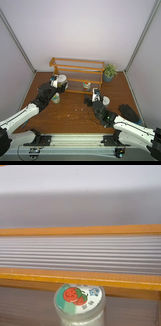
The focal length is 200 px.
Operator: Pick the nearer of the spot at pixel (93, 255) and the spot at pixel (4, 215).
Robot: the spot at pixel (93, 255)
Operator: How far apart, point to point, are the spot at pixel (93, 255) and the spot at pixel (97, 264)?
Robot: 2.3 cm
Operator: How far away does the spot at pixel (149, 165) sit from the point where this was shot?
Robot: 51.7 cm
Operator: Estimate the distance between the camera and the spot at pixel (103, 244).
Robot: 34.8 cm
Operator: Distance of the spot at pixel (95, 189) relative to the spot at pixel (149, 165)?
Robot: 12.3 cm
